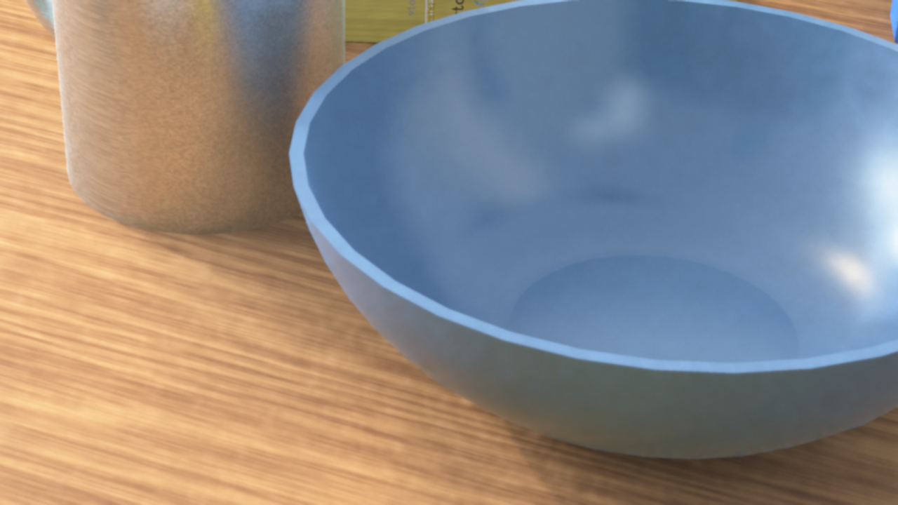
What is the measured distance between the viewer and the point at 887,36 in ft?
1.904

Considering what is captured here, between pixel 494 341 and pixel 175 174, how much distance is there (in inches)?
5.43

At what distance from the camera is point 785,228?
1.533 feet

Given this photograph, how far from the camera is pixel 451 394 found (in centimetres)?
42.4

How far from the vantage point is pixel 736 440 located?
369 mm

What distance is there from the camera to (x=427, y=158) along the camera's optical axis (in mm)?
462

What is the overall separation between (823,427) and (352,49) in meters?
0.235

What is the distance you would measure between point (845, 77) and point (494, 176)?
86mm

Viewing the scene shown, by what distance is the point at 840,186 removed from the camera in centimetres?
46.5

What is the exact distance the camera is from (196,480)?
0.398 m

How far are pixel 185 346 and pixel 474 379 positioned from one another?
91 mm

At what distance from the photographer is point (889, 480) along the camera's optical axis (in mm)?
403

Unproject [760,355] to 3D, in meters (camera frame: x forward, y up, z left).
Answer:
(0.432, -0.023, -0.068)

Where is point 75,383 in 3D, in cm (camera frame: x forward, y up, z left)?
(42.5, -2.8, 8.0)

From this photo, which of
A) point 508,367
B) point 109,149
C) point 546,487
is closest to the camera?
point 508,367

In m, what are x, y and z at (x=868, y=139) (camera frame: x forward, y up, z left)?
(0.464, 0.026, -0.098)

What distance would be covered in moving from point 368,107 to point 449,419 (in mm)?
78

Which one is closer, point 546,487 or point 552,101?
point 546,487

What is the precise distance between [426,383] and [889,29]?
0.227 metres

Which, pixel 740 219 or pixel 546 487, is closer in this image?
pixel 546 487

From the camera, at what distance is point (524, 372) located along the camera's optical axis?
359 mm

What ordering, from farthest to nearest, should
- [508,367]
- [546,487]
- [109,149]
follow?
[109,149]
[546,487]
[508,367]
